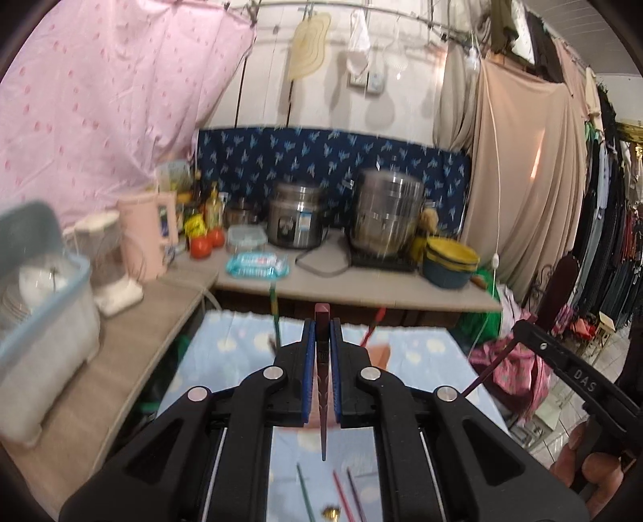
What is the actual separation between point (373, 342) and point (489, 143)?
1125 millimetres

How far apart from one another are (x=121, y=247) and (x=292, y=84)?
1128 mm

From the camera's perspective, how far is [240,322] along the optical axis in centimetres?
58.7

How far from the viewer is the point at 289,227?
0.963 metres

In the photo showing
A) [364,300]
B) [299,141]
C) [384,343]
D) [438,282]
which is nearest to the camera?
[384,343]

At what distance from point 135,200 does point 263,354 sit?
0.525 meters

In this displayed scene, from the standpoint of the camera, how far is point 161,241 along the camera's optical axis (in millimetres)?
621

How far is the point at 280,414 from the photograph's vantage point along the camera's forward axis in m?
0.063

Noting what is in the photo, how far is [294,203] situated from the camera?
94.6 cm

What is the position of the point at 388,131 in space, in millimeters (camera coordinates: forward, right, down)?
(1171, 357, -698)

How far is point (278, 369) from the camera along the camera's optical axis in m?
0.077

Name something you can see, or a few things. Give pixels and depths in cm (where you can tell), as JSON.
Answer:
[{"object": "pink basket", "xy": [380, 353], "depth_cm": 39.3}, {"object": "green chopstick", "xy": [274, 305]}, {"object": "small gold utensil", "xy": [332, 514]}, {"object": "dish rack", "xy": [36, 313]}, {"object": "cooker", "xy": [295, 219], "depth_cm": 95.5}, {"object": "pink kettle", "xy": [149, 237], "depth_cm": 57.3}]

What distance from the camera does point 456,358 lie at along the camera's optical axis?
0.561 meters

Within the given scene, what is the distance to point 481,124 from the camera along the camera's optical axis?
916 millimetres

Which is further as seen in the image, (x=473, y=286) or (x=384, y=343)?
(x=473, y=286)

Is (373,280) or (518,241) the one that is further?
(518,241)

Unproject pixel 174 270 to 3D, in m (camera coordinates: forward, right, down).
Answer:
(0.686, -0.470, 0.032)

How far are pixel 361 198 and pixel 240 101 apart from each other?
87.9 centimetres
